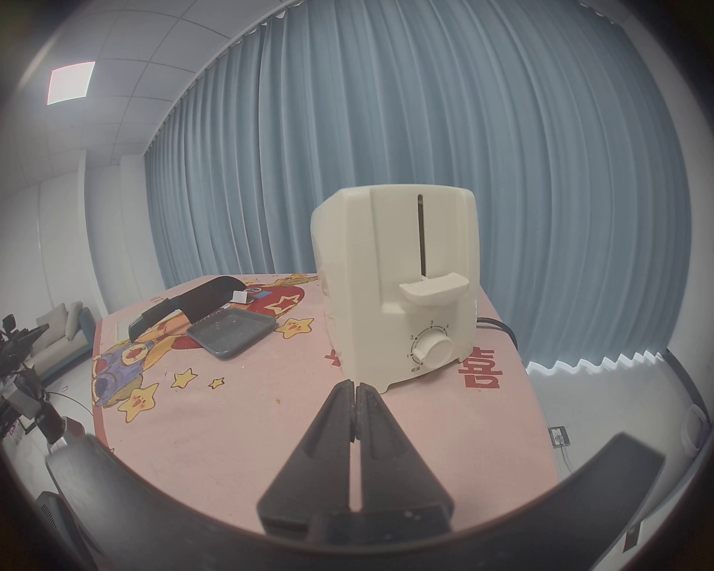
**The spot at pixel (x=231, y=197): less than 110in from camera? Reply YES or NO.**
YES

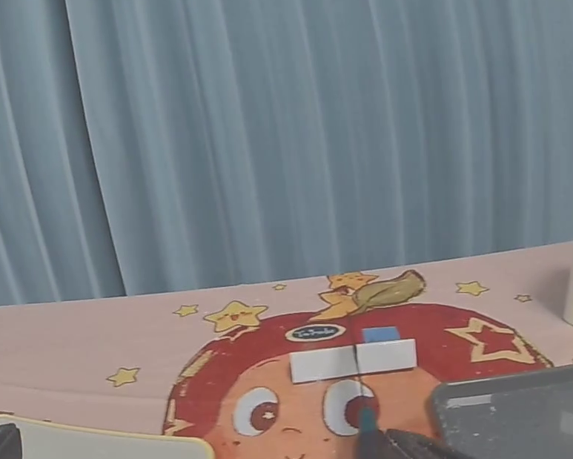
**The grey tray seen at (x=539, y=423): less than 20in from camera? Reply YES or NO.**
YES

